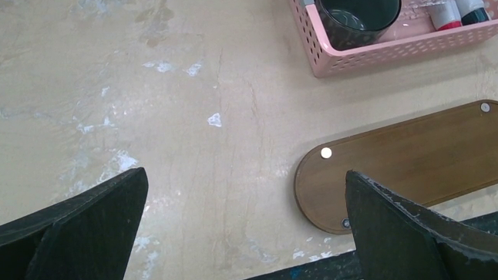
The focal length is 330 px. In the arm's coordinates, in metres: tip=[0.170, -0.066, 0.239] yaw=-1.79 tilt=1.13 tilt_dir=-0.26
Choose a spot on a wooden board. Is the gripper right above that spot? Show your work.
Wooden board: pixel (438, 156)
Spot straight below the gripper: (234, 201)
Gap right in the image ~ 0.237 m
Gap up in the image ~ 0.052 m
Image right, in the arm's axes = (cos(yaw), sin(yaw)) = (cos(-1.79), sin(-1.79)) = (-0.217, -0.976)
Image up, in the arm's axes = (-sin(yaw), cos(yaw)) = (0.976, -0.217)
Move = gap right * image right + gap up * image up = 0.237 * (-0.217, -0.976) + 0.052 * (0.976, -0.217) = (-0.001, -0.243) m
Target = tip + move = (0.170, -0.066) + (-0.001, -0.243) = (0.169, -0.309) m
Distance to move = sqrt((-0.001)**2 + (-0.243)**2) = 0.243 m
Lined up (within 0.02 m)? 0.243 >= 0.02, so no
